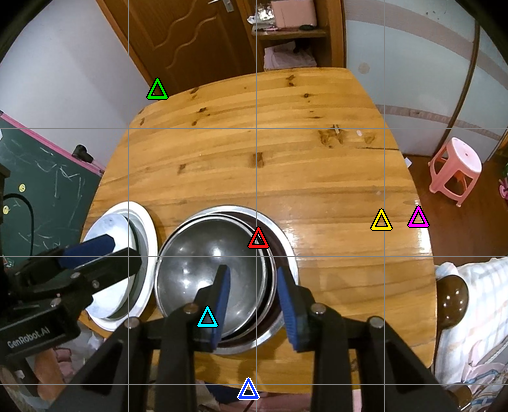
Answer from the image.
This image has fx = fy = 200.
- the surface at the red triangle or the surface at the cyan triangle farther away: surface at the red triangle
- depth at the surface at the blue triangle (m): 0.16
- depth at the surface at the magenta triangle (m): 0.20
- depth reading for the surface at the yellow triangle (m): 0.21
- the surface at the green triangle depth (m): 1.31
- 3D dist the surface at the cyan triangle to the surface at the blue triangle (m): 0.18
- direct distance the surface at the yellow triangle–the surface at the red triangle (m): 0.17
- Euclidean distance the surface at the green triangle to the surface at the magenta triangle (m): 1.81
